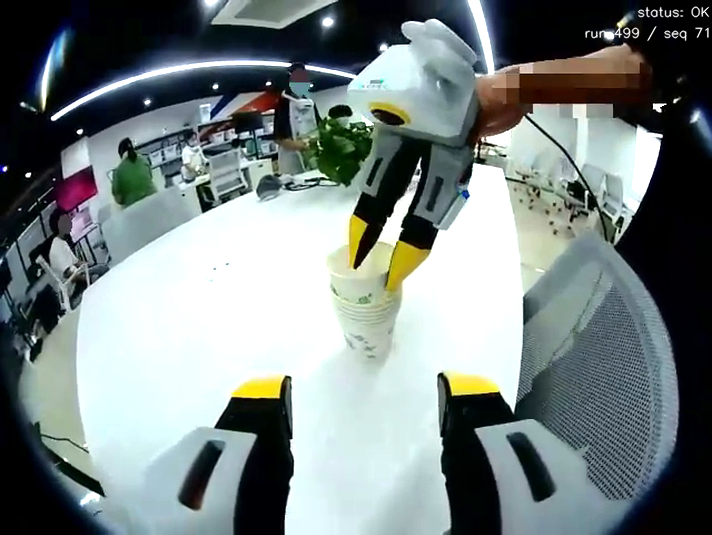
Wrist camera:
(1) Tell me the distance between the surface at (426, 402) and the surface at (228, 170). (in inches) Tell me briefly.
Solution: It comes to 120 inches.
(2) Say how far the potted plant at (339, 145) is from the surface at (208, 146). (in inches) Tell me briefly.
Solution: Roughly 186 inches in a straight line.
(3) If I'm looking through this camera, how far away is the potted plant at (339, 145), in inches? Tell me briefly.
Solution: Estimated at 28 inches.
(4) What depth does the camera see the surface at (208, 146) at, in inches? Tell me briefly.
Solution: It's 143 inches away.
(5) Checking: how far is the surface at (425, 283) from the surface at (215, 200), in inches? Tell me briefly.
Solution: Around 111 inches.
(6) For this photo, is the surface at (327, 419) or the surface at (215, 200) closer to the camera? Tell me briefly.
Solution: The surface at (327, 419) is closer to the camera.
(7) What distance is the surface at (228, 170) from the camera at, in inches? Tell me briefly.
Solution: That's 94 inches.
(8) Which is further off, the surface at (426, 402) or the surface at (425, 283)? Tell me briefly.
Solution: That's the surface at (425, 283).
